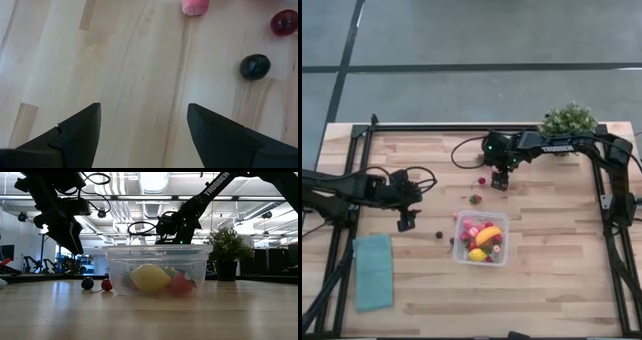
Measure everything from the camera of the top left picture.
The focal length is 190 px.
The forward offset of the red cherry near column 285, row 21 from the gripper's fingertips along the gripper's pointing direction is 8.0 cm.
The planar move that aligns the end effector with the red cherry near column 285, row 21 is 13.3 cm to the right and 4.6 cm up.
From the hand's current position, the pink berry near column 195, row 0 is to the right.
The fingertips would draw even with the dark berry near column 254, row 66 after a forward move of 6.4 cm.
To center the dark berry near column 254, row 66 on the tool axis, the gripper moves 10.4 cm to the right and 0.8 cm up.
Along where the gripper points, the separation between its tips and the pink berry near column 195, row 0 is 10.0 cm.
